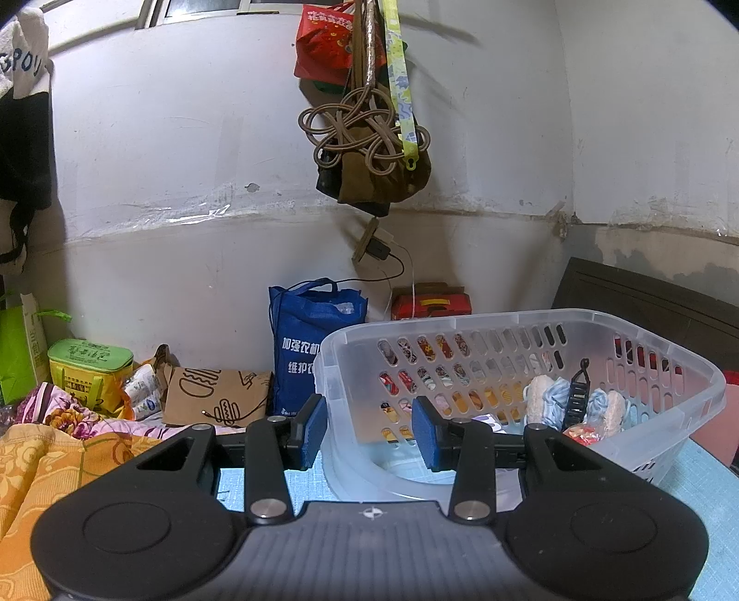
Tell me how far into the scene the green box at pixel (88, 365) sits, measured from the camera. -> 67.3 cm.
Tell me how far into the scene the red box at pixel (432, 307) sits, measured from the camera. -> 102.8 cm.
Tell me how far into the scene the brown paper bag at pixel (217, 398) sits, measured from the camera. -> 85.6 cm.
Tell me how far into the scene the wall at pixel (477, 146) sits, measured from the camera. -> 95.5 cm.
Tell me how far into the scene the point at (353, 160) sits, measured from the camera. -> 67.1 cm.
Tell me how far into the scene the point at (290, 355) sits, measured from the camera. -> 84.5 cm.
